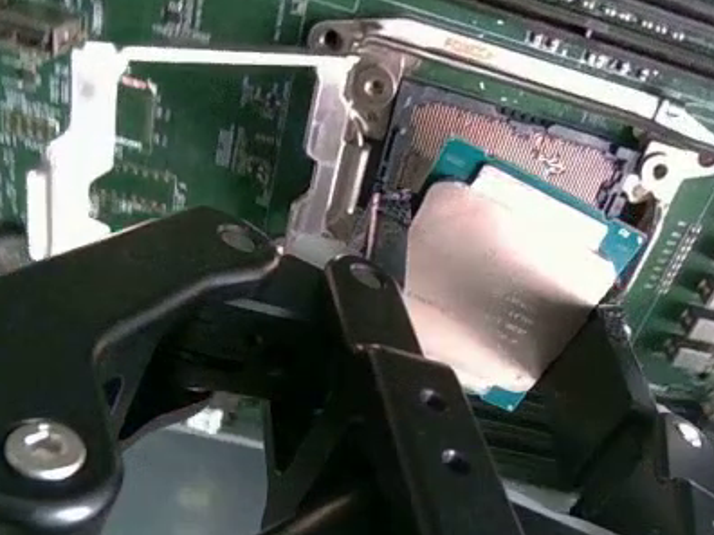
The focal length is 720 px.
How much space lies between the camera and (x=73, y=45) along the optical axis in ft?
0.564

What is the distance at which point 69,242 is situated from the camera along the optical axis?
0.140 meters

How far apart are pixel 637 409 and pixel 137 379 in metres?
0.082

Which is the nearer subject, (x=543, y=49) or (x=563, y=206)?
(x=563, y=206)

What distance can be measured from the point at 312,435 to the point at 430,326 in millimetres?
58

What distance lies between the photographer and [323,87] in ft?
0.518

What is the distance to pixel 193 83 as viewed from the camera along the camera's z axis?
17.5 centimetres

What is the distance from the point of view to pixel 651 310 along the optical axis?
7.54 inches

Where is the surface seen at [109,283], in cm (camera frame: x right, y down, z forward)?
(-2.9, 0.2, 8.8)

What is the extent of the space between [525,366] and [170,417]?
0.082 meters

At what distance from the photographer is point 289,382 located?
11.2cm

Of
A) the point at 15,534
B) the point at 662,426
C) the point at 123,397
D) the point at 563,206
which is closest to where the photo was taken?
the point at 15,534

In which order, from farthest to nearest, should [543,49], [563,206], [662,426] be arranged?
1. [543,49]
2. [563,206]
3. [662,426]

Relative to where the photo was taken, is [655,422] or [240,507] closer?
[655,422]

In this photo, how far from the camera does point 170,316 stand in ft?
0.300

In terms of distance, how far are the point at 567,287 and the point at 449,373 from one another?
0.199 feet

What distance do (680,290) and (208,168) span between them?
0.423 ft

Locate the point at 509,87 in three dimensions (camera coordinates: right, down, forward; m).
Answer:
(0.035, -0.041, 0.166)

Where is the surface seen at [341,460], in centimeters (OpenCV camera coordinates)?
(-0.2, 2.5, 9.0)

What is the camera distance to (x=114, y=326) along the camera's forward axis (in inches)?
3.23

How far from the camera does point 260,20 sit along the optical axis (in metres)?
0.167

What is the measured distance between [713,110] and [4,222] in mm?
182

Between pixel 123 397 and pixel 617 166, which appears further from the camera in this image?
pixel 617 166
